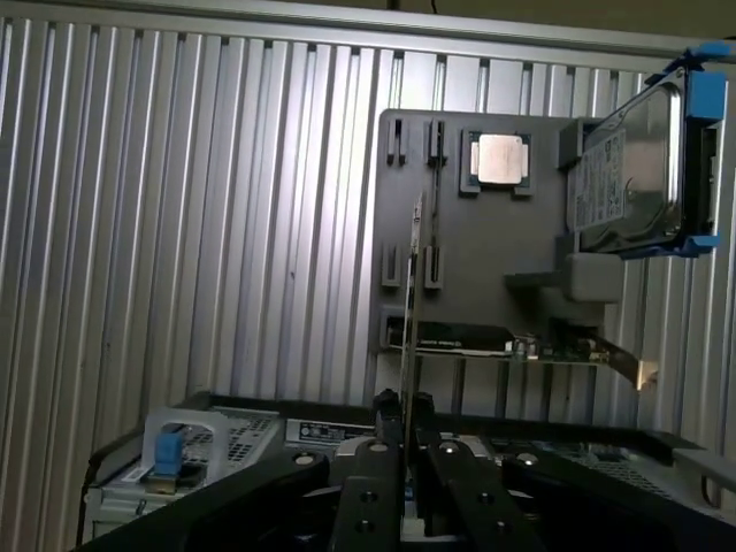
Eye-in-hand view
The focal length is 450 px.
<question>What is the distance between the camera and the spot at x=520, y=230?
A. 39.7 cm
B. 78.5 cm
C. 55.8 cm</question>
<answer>A</answer>
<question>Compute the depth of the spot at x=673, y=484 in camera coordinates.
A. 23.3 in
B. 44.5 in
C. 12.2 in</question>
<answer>C</answer>
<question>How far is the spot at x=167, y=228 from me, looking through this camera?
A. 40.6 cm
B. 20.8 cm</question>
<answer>A</answer>
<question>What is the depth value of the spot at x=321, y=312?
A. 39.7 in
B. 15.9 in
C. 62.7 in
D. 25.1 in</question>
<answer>B</answer>
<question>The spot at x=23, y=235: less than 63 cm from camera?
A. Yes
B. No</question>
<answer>A</answer>
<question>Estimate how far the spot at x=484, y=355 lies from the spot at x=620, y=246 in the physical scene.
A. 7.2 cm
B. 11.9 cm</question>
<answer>B</answer>
